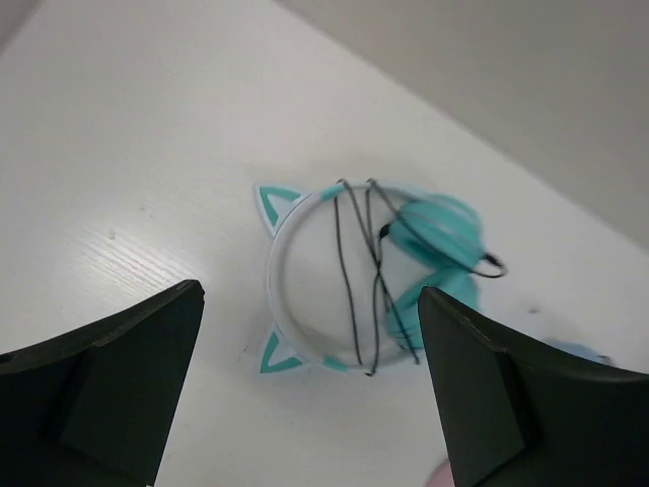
Prompt: Which side would I find the teal cat ear at column 278, row 357 on relative to my fingers, left or right?
Response: left

Prompt: tcp to the teal cat ear at column 278, row 357 along the approach axis, how far
(in inches) No need to be exact.
Response: 3

Prompt: Tell me the gap between the fingertips and the teal-and-white cat ear at column 276, row 200. (in inches) No need to be exact.
Response: 9

